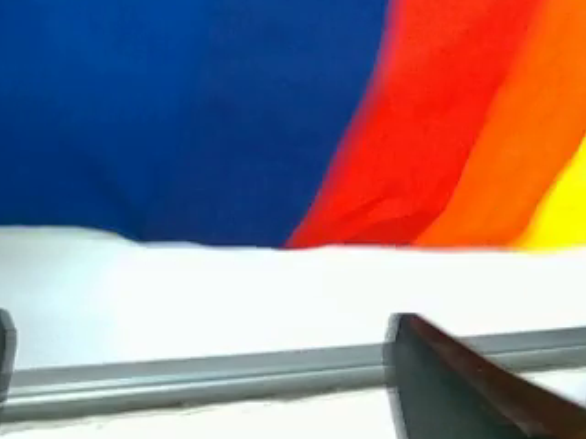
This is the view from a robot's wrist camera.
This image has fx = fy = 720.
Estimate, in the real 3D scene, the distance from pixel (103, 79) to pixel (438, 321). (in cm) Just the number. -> 24.7
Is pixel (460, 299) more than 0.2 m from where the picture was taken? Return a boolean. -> True
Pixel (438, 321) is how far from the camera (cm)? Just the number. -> 42.5
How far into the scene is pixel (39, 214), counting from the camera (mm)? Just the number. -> 285
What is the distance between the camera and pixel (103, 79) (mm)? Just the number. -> 269
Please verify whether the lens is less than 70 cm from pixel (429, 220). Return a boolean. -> True
